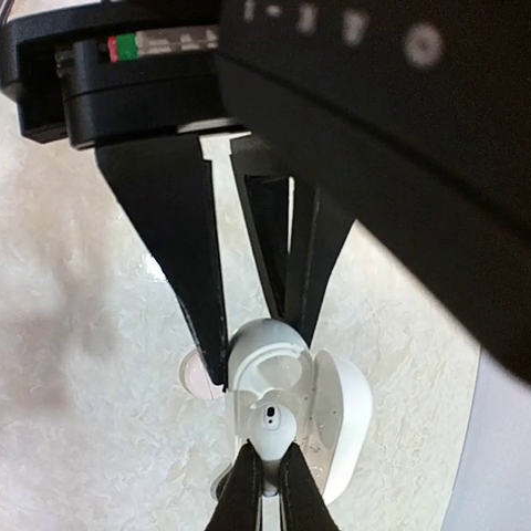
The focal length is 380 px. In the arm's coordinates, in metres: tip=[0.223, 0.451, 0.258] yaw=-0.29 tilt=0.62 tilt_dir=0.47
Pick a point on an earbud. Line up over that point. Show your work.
Earbud: pixel (271, 426)
Spot straight below the gripper: (136, 323)
Gap right in the picture: about -0.003 m
Gap up in the picture: about 0.013 m (measured in the arm's xy plane; from this camera angle, the point appears below the landing spot)
Picture right, in the arm's axes = (cos(yaw), sin(yaw)) = (cos(-0.29), sin(-0.29)) = (0.958, -0.286)
Picture up, in the arm's axes = (-sin(yaw), cos(yaw)) = (0.286, 0.958)
Move = gap right * picture right + gap up * picture up = -0.003 * (0.958, -0.286) + 0.013 * (0.286, 0.958) = (0.001, 0.013) m
Goal = tip + move = (0.223, 0.451) + (0.001, 0.013) = (0.224, 0.464) m
Length of the move = sqrt(0.001^2 + 0.013^2) = 0.013 m
Lined up before the move (within 0.02 m)? 0.013 < 0.02, so yes
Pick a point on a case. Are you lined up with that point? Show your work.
Case: pixel (266, 352)
Spot straight below the gripper: (136, 323)
Gap right in the picture: about 0.003 m
Gap up in the picture: about 0.029 m (measured in the arm's xy plane; from this camera angle, the point appears below the landing spot)
Picture right, in the arm's axes = (cos(yaw), sin(yaw)) = (cos(-0.29), sin(-0.29)) = (0.958, -0.286)
Picture up, in the arm's axes = (-sin(yaw), cos(yaw)) = (0.286, 0.958)
Move = gap right * picture right + gap up * picture up = 0.003 * (0.958, -0.286) + 0.029 * (0.286, 0.958) = (0.011, 0.027) m
Goal = tip + move = (0.223, 0.451) + (0.011, 0.027) = (0.234, 0.478) m
Length of the move = sqrt(0.011^2 + 0.027^2) = 0.029 m
Lined up (within 0.02 m)? 0.029 >= 0.02, so no
